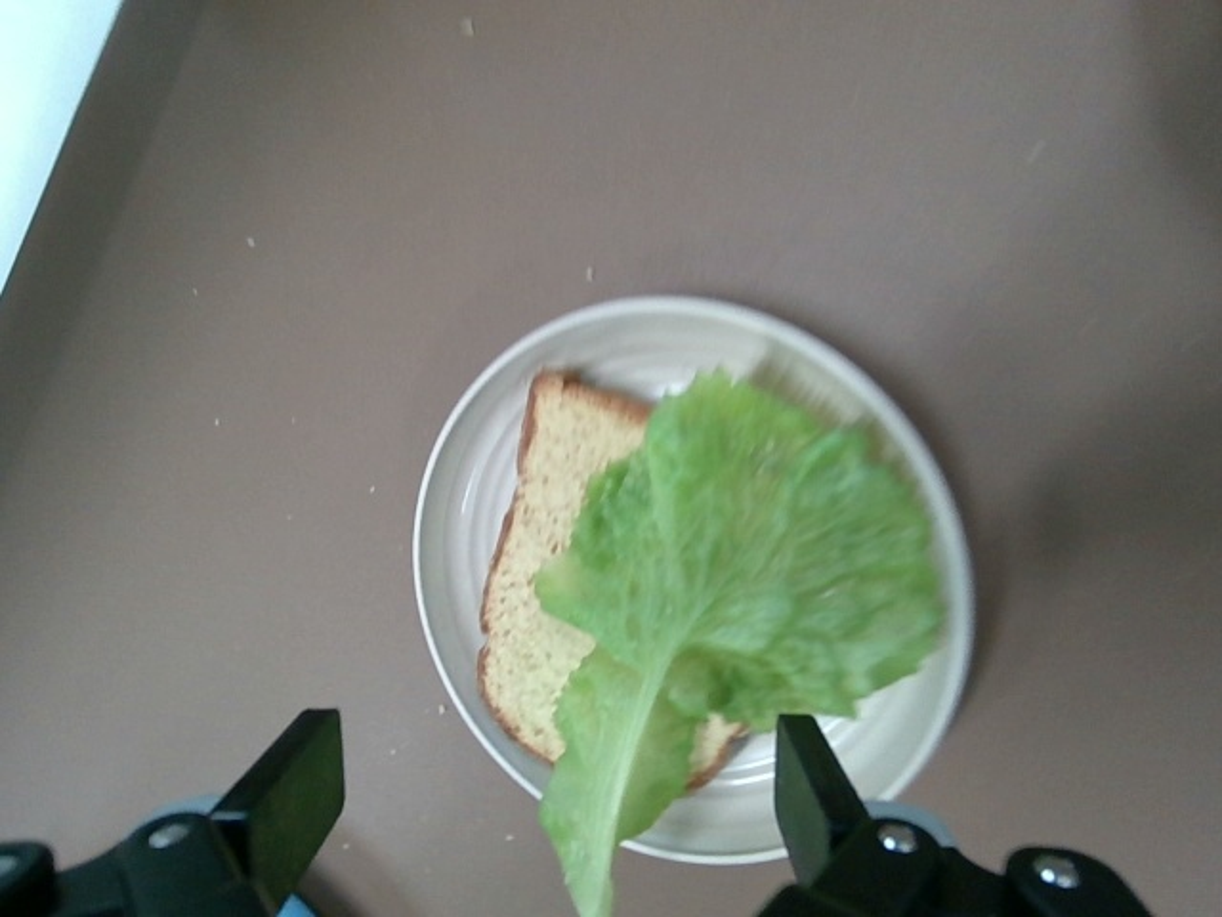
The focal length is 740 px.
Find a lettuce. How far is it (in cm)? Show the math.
Position in the image: (749, 577)
Edges: (586, 498), (769, 729)
Span in the image = sqrt((769 - 586)^2 + (729 - 498)^2) = 295 px
Real span: about 9.6 cm
Distance from the camera = focal length * real span / span in the image = 740 * 9.6 / 295 = 24.1 cm
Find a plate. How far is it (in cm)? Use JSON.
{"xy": [642, 344], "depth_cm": 25.6}
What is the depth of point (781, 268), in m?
0.253
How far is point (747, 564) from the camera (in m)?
0.228
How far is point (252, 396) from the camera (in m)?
0.354
